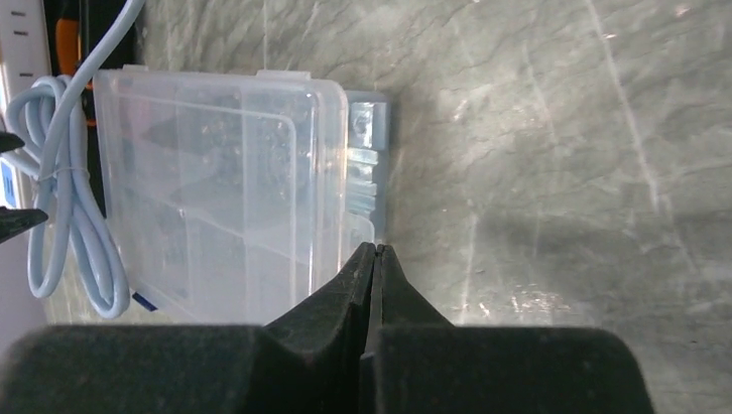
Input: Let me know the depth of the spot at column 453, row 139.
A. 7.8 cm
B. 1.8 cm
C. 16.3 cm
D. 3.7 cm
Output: C
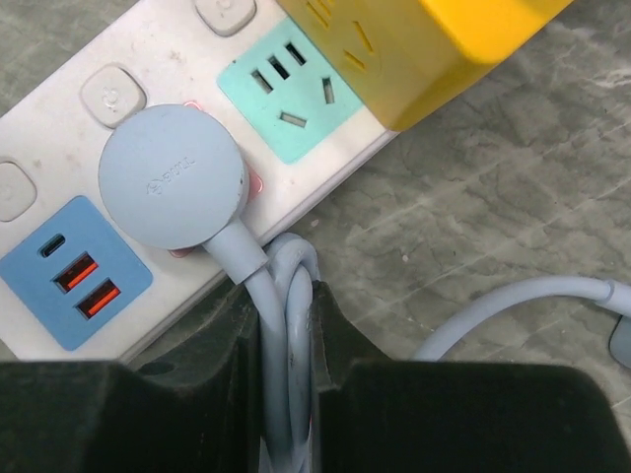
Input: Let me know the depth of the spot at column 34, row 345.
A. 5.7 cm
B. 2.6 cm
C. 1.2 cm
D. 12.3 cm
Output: D
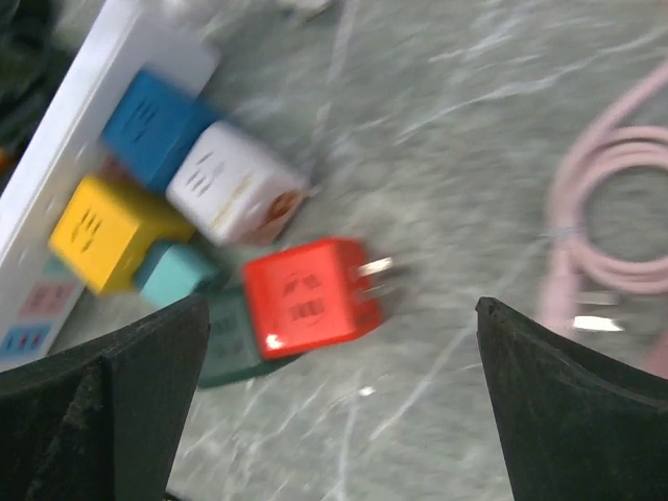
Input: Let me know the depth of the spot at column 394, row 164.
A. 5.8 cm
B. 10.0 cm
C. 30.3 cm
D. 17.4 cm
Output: C
